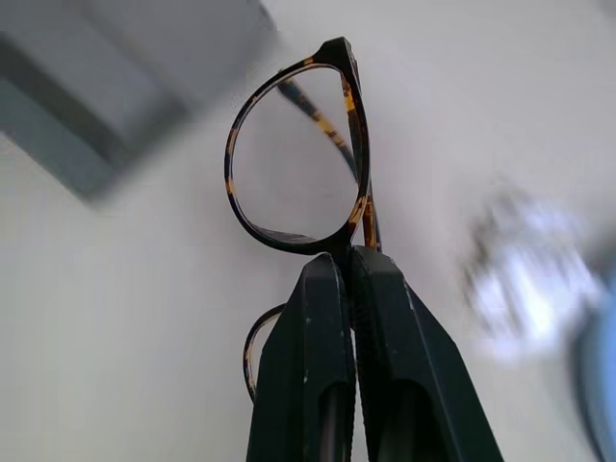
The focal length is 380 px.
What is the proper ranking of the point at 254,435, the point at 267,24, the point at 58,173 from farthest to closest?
the point at 267,24 → the point at 58,173 → the point at 254,435

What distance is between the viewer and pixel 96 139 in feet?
0.555

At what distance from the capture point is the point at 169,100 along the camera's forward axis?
182 mm

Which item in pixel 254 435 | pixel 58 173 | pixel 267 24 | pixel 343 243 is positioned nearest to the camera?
pixel 254 435

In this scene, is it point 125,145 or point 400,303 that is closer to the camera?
point 400,303

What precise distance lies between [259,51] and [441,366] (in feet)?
0.613

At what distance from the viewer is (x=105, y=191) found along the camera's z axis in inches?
6.52

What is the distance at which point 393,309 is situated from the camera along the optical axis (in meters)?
0.068

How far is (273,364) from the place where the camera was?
6.3 centimetres

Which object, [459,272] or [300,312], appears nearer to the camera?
[300,312]

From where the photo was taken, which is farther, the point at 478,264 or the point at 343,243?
the point at 478,264

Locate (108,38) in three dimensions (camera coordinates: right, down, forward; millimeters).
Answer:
(-96, -94, 181)

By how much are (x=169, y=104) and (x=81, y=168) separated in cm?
5.0

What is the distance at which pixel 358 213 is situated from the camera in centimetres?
10.4

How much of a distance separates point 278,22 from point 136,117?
96 millimetres

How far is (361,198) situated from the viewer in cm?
10.4

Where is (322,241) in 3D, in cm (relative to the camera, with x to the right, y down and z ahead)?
(0.5, 0.3, 10.6)

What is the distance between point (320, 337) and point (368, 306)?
0.044ft

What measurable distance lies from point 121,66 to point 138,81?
1.0cm

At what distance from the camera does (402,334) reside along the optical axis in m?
0.064

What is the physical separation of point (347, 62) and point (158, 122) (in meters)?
0.110

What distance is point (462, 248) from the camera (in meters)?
0.213

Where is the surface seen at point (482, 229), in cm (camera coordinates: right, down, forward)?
(10.2, -0.1, 21.9)
